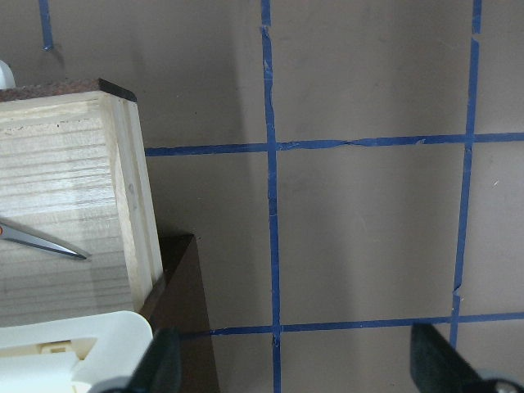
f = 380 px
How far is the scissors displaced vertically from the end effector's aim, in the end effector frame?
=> A correction of 0.004 meters up.
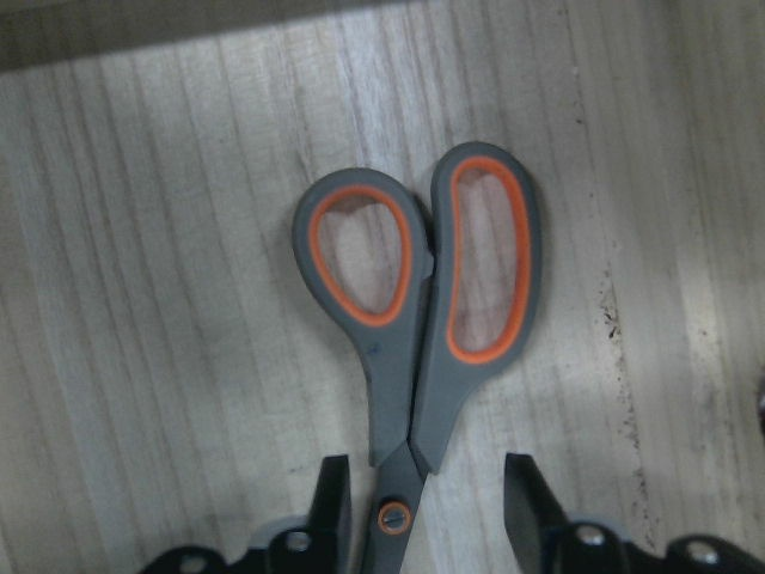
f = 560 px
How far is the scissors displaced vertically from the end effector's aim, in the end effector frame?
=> A correction of 0.029 meters up.
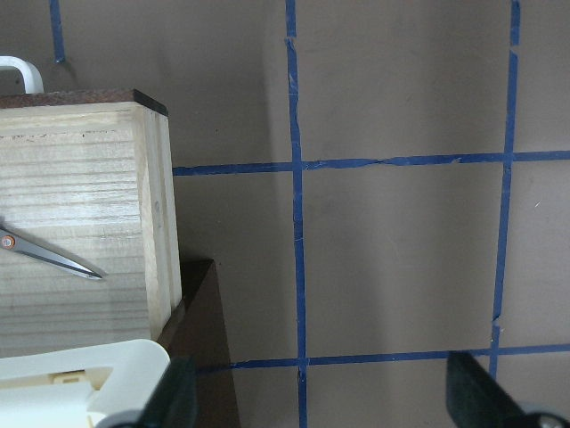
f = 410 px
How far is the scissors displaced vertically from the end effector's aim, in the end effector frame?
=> A correction of 0.013 meters up.
